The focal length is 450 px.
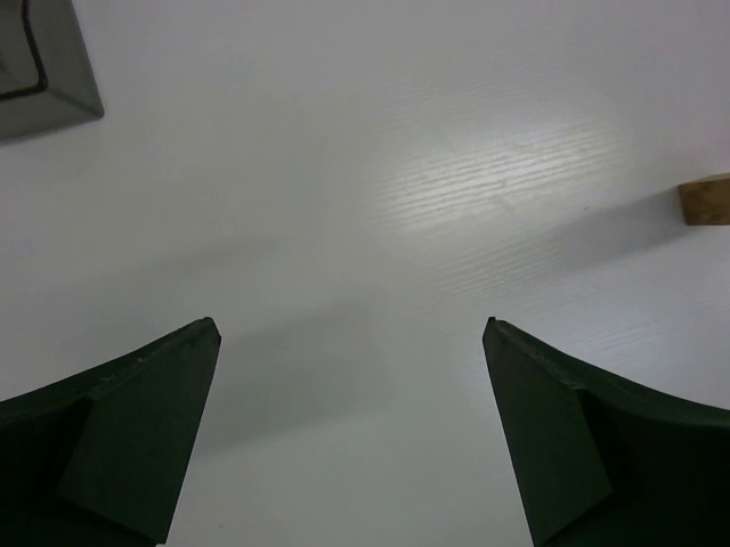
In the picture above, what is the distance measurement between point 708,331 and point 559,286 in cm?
11.8

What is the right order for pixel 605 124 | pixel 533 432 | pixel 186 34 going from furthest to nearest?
pixel 605 124 > pixel 186 34 > pixel 533 432

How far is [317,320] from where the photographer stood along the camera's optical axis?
0.979ft

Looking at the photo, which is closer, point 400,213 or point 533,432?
point 533,432

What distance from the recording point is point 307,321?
298 mm

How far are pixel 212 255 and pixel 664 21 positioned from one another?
13.34 inches

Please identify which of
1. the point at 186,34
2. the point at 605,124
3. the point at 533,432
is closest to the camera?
the point at 533,432

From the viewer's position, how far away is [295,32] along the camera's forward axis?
0.923 ft

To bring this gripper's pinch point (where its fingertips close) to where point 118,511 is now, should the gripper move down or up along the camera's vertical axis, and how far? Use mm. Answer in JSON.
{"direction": "down", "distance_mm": 30}

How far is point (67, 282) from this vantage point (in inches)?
11.24

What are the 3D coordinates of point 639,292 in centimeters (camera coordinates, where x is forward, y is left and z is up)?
(31.2, -19.0, -1.3)

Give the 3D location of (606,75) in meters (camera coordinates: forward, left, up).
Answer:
(0.297, -0.159, 0.133)

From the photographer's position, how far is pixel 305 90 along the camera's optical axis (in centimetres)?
28.5

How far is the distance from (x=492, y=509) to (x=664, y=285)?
20.2 cm

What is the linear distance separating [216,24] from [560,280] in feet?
0.922

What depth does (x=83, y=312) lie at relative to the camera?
11.33 inches

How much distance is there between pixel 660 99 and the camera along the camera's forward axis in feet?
0.989

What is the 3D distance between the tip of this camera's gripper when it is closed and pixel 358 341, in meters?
0.155

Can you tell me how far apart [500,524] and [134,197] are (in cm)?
33.8

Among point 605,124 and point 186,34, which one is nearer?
point 186,34

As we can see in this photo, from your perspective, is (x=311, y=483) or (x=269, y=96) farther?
(x=311, y=483)

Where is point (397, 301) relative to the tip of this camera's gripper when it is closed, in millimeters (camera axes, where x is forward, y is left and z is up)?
(152, -26, 0)

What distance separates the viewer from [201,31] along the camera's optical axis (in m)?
0.277

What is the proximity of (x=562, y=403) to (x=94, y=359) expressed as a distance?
299mm

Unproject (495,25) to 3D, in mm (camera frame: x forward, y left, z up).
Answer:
(289, -83, 162)

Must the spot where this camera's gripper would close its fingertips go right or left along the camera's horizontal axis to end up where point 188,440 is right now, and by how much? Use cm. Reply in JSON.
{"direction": "left", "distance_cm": 4.5}

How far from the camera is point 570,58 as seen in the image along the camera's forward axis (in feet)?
0.967
